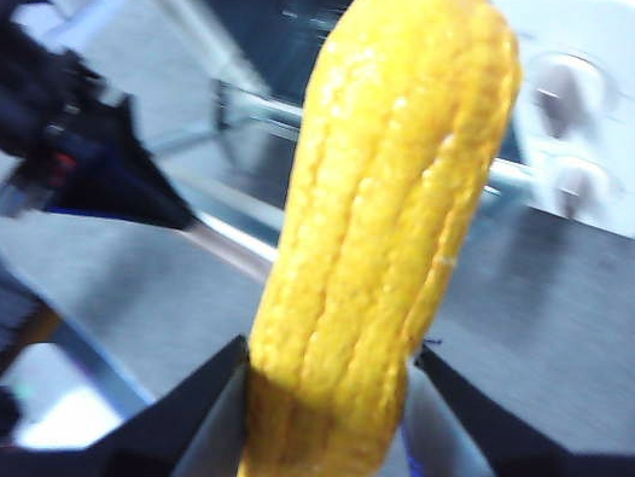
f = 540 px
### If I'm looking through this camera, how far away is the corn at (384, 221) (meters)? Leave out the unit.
0.099

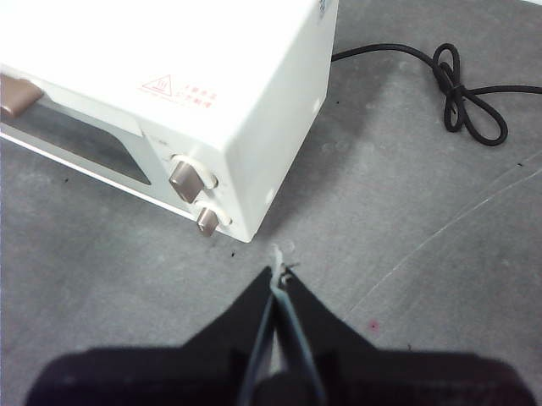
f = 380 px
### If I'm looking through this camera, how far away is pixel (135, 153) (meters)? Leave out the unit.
0.296

